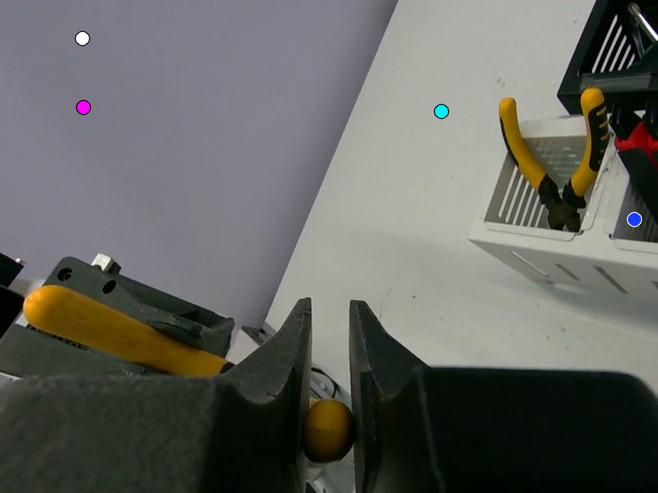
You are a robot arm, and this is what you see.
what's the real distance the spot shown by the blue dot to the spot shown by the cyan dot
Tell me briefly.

roughly 364 mm

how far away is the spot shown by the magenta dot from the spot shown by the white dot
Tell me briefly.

Estimated: 90 mm.

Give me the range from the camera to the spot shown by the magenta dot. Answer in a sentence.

The spot shown by the magenta dot sits about 565 mm away.

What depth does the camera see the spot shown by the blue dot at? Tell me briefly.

Maybe 269 mm.

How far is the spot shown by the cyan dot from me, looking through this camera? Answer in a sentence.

I'd say 582 mm.

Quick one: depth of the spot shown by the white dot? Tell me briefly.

Close to 547 mm.

